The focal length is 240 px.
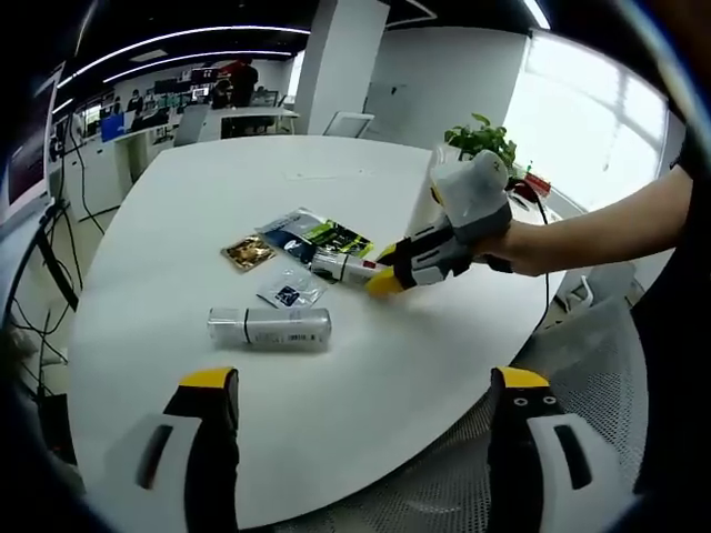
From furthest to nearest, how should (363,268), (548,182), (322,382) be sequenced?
1. (548,182)
2. (363,268)
3. (322,382)

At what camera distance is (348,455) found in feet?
0.49

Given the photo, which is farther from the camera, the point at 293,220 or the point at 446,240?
the point at 293,220

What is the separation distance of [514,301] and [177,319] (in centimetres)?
51.2

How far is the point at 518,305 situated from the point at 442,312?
178 millimetres

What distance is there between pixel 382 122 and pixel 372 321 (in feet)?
12.00

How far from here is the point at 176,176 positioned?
1.542ft

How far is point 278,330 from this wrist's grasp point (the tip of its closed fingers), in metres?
0.11

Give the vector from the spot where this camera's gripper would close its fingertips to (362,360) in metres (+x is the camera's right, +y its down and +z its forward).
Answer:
(0.004, 0.047, 0.104)

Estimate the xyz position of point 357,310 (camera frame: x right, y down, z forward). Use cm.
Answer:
(-0.4, 5.4, 27.8)

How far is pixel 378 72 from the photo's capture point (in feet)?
9.26

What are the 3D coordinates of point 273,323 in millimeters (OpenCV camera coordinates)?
(-81, 54, 205)

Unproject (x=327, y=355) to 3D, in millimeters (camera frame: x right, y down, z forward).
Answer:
(-34, 92, 224)

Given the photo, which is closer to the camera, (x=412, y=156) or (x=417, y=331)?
(x=417, y=331)

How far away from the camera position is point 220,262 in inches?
11.18

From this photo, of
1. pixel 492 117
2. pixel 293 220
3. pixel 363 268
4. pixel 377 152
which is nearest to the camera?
pixel 363 268

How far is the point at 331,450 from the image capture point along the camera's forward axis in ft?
0.49

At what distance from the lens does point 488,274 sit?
40.2cm

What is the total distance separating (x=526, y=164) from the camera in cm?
184.9

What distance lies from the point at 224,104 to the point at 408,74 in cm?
266.6

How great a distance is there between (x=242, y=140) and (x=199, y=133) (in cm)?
102.2

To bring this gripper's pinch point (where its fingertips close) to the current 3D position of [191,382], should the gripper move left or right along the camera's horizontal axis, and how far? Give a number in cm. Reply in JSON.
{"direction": "left", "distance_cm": 7.2}

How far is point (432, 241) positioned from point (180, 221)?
422 mm

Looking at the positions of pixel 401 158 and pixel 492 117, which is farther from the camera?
pixel 492 117

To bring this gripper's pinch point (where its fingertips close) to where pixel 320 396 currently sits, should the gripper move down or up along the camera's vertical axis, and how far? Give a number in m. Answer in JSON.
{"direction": "down", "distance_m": 0.070}

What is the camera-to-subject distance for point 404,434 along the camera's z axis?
0.17m

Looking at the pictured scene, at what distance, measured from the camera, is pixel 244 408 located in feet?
0.53
